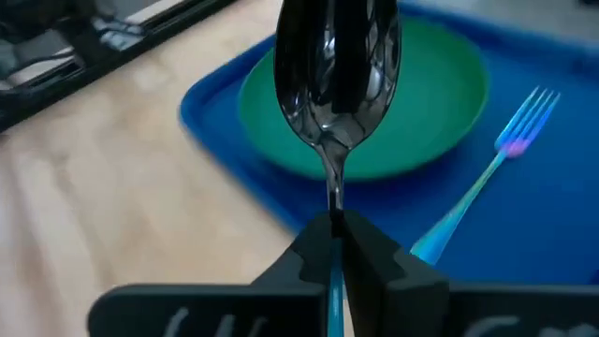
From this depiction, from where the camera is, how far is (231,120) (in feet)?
1.20

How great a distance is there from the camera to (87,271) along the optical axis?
278 mm

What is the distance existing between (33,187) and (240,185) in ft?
0.87

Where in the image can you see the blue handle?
(333,286)

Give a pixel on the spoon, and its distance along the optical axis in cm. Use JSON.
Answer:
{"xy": [338, 76], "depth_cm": 10.1}

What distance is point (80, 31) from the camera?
17.94 inches

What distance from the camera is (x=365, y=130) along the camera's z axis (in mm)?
106

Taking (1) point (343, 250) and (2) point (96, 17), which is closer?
(1) point (343, 250)

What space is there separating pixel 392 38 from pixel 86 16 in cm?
52.8

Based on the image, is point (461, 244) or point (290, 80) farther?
point (461, 244)

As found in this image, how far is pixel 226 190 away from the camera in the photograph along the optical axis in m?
0.30

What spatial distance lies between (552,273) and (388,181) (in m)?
0.13

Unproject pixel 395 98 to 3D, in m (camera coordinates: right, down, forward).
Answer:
(0.102, -0.076, 0.325)

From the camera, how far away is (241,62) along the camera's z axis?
1.368 ft

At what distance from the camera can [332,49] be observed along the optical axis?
99mm

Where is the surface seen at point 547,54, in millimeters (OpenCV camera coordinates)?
(268, -125, 326)

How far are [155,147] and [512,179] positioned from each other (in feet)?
1.22

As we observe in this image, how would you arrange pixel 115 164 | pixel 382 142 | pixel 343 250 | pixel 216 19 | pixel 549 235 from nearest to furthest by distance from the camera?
pixel 343 250 < pixel 549 235 < pixel 382 142 < pixel 115 164 < pixel 216 19

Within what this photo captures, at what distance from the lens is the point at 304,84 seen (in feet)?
0.34
